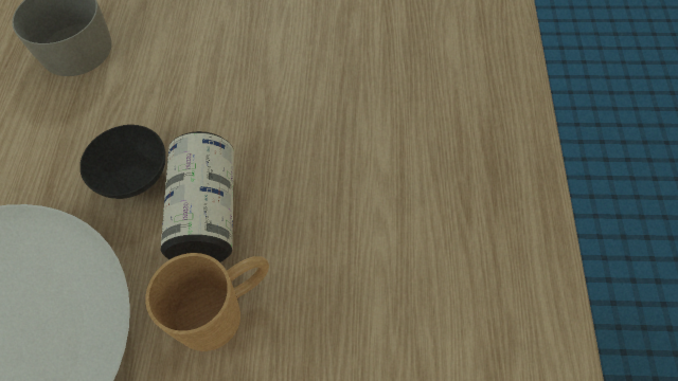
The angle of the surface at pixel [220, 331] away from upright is 4°.
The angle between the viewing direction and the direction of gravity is 30°.
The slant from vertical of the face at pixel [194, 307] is 90°.
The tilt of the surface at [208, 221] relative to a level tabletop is 31°.
